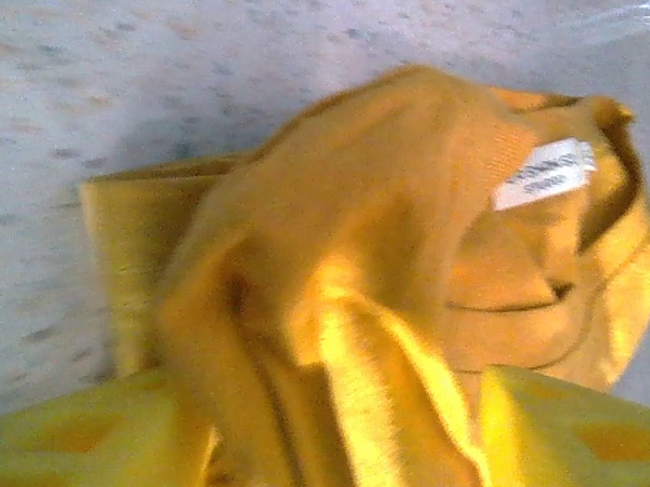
planar TCP move to the cloth at (326, 282):
left by 0 centimeters and up by 3 centimeters
wrist-cam fingertip alignment to the white sewn label at (554, 170):
right by 7 centimeters and up by 1 centimeter
the cloth at (326, 282) depth:
8 centimeters
the white sewn label at (554, 170) forward offset from fingertips along the gripper's pointing direction:
8 centimeters
